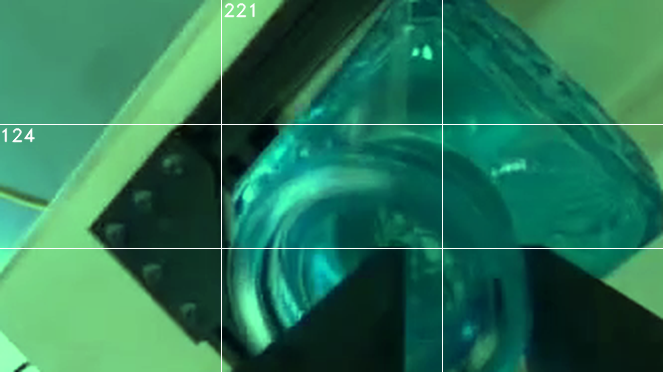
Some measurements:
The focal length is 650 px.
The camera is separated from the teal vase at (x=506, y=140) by 0.114 metres.
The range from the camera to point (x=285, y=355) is 0.069 metres.
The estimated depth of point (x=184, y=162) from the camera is 0.216 metres.
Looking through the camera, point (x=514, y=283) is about 0.098 metres away.
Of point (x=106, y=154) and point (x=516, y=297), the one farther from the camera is point (x=106, y=154).
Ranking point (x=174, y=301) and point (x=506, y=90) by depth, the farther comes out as point (x=174, y=301).
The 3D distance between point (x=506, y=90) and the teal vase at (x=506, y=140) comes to 0.009 metres.
